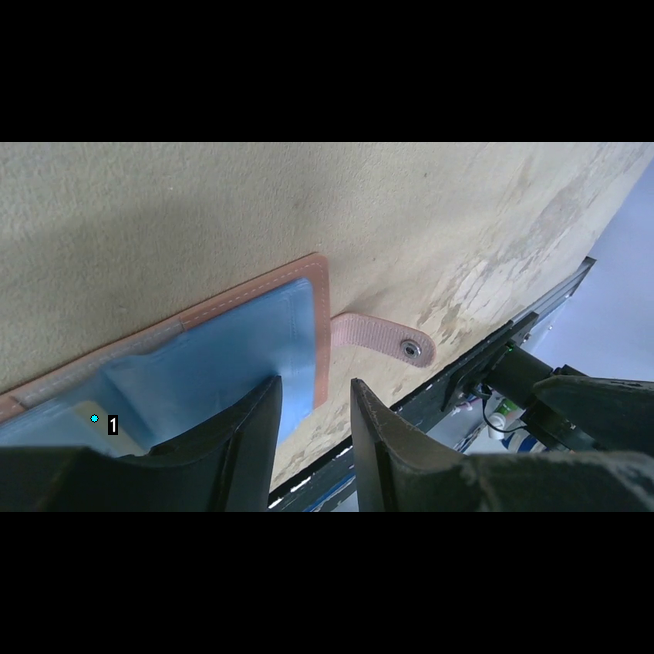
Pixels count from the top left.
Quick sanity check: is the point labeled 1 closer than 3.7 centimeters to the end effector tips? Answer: No
